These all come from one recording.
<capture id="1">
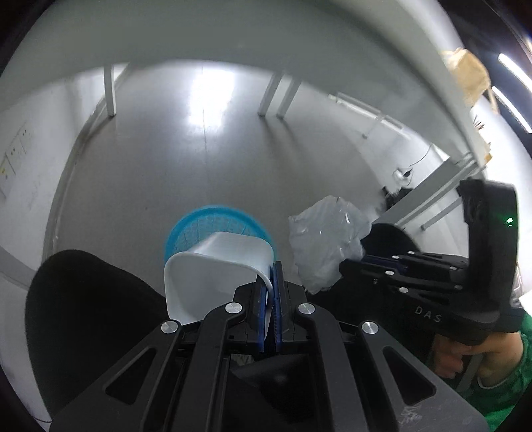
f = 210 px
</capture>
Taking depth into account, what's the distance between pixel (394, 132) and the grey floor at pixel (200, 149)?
Roughly 291.3 centimetres.
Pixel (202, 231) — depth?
It's roughly 53.4 centimetres from the lens.
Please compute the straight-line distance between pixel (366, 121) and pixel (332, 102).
~50.8 centimetres
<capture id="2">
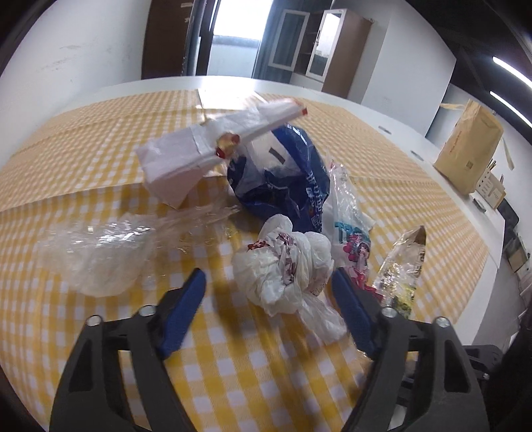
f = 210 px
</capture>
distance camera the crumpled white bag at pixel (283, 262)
Its depth is about 11.0 centimetres.
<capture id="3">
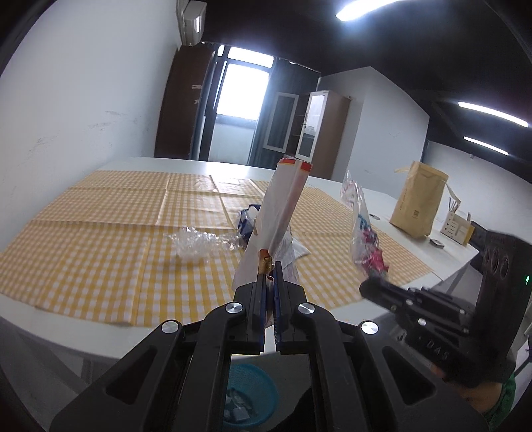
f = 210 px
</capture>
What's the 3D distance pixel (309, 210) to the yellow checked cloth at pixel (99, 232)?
About 65.6 centimetres, straight-line.
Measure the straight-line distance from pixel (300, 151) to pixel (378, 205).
It's about 188.6 centimetres.
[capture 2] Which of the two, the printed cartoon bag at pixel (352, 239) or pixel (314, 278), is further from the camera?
The printed cartoon bag at pixel (352, 239) is further away.
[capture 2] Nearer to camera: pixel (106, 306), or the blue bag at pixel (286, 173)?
Pixel (106, 306) is nearer.
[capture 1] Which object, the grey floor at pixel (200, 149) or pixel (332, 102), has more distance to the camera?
Pixel (332, 102) lies farther out.
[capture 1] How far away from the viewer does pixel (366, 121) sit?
210.2 centimetres or so.
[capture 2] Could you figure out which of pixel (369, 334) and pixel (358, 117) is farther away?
My answer is pixel (358, 117).
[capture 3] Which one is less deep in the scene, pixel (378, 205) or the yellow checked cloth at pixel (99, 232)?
The nearer one is the yellow checked cloth at pixel (99, 232).
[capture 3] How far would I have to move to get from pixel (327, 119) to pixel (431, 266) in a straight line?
approx 235.1 centimetres
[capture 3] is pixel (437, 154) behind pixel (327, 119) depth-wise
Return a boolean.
true
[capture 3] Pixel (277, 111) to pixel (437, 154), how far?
Roughly 399.7 centimetres in a straight line.
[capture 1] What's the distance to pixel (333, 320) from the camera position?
Looks like 7.6 centimetres.
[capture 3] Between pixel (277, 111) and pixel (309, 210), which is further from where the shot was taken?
Looks like pixel (277, 111).
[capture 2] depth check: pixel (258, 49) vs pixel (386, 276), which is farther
My answer is pixel (258, 49).
